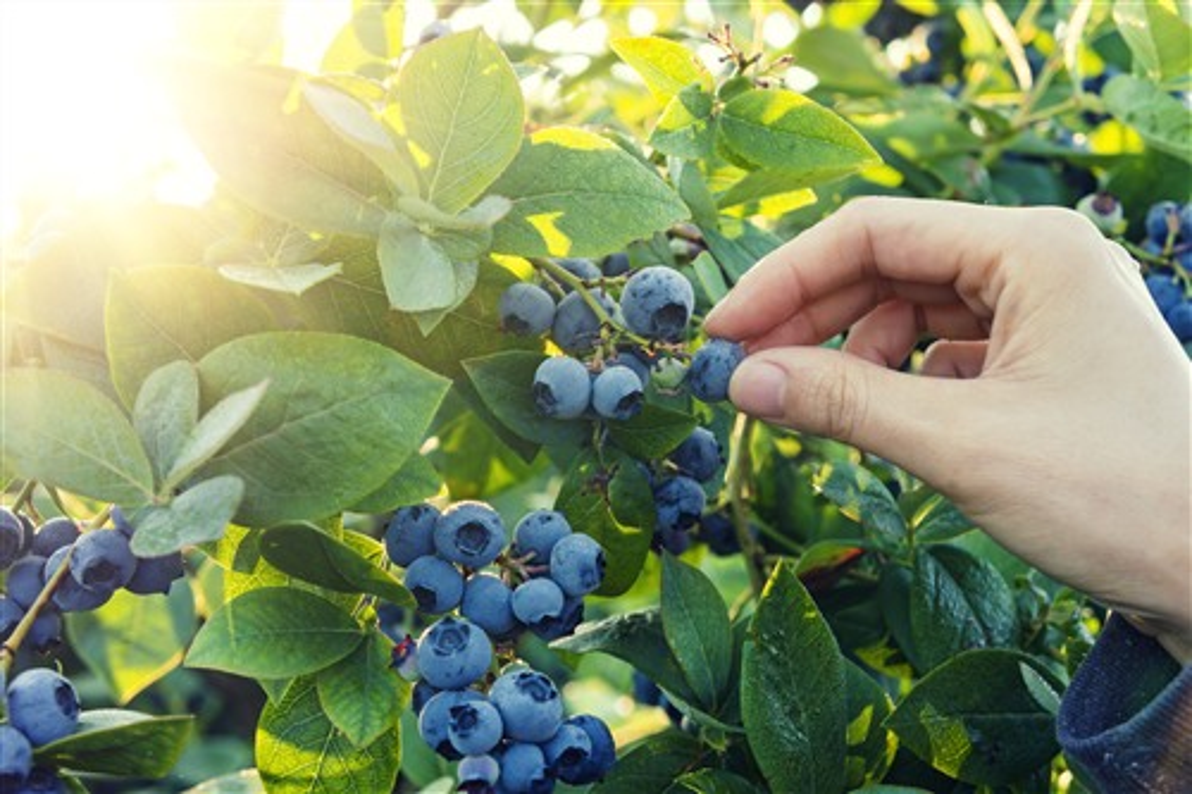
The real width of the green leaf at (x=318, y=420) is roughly 1.4 in.
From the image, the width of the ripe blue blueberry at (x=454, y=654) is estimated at 0.6 in.
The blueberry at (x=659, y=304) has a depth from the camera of 19.1 in.
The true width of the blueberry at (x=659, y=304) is 0.6 in.
